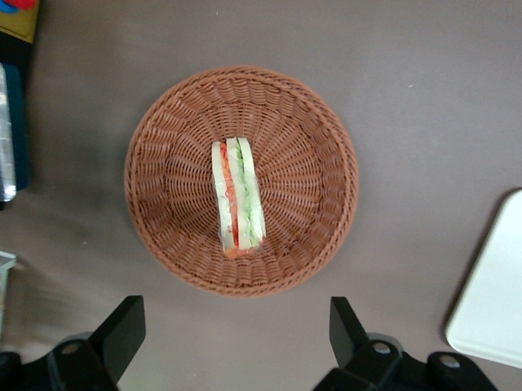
(1) Is the basket seen at (311, 155) less than 50 cm wide from edge to edge?
Solution: Yes.
(2) camera frame: the location of the basket seen at (311, 155) relative to the sandwich seen at (237, 196), as left/right, up/down, forward/back distances?
Solution: 9.4 cm to the right, then 5.7 cm up, then 6.4 cm forward.
